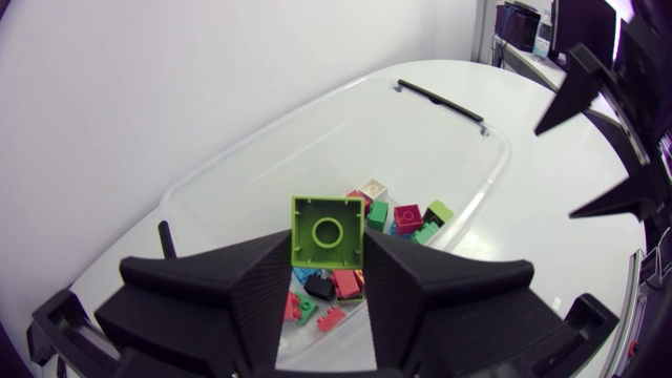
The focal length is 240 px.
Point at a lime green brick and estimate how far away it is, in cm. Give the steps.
Location: (328, 231)
Edge pixels: (326, 268), (327, 197)
Size in pixels = √((327 − 326)² + (268 − 197)²) = 71 px
Actual size ≈ 3.1 cm
Distance from the camera = focal length × actual size / size in pixels = 240 × 3.1 / 71 = 10.5 cm
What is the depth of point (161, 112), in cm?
35.5
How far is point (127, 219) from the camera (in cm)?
38.4
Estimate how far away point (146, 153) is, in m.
0.37
